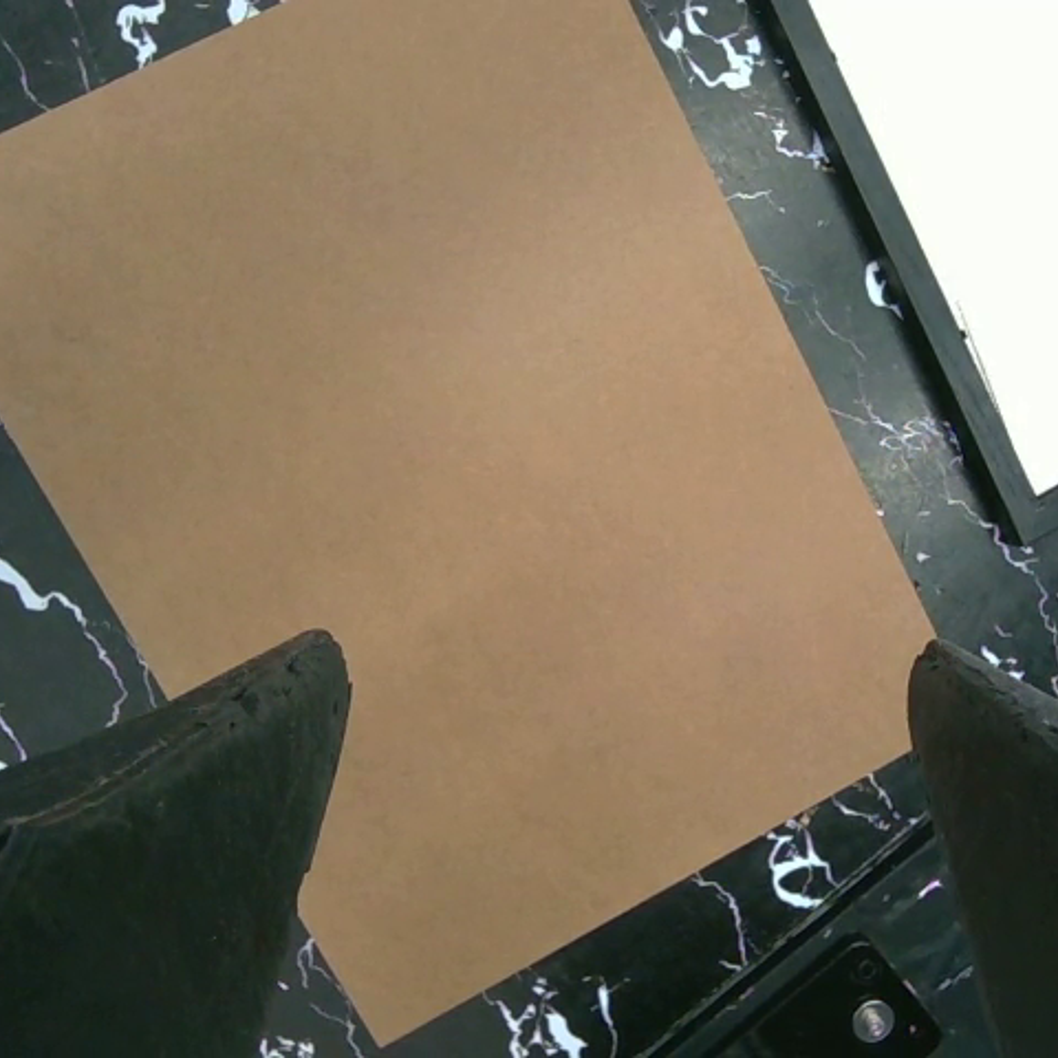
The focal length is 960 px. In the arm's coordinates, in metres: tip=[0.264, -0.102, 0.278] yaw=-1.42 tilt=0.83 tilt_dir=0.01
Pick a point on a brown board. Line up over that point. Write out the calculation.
Brown board: pixel (342, 281)
Where the gripper would land: (542, 545)
Gap right in the picture ~ -0.081 m
Gap up in the picture ~ 0.108 m
Picture right, in the arm's axes = (cos(yaw), sin(yaw)) = (cos(-1.42), sin(-1.42)) = (0.150, -0.989)
Picture up, in the arm's axes = (-sin(yaw), cos(yaw)) = (0.989, 0.150)
Move = gap right * picture right + gap up * picture up = -0.081 * (0.150, -0.989) + 0.108 * (0.989, 0.150) = (0.095, 0.096) m
Target = tip + move = (0.264, -0.102) + (0.095, 0.096) = (0.359, -0.006) m
Length of the move = sqrt(0.095**2 + 0.096**2) = 0.135 m
Lined up to begin with (within 0.02 m)? 0.135 >= 0.02, so no
